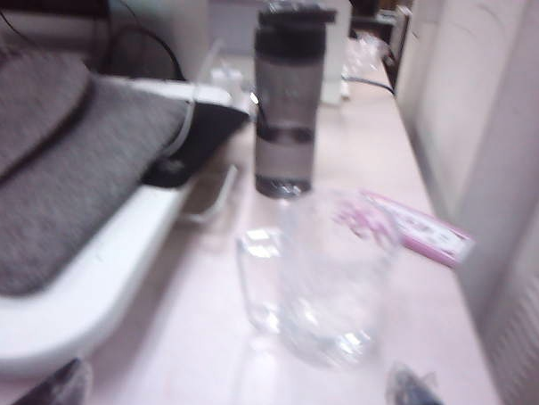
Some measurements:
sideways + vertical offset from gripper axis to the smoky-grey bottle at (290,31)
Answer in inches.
Right: 0.7 in / up: 1.8 in.
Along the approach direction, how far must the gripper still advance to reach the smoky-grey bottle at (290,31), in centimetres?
About 33.4 cm.
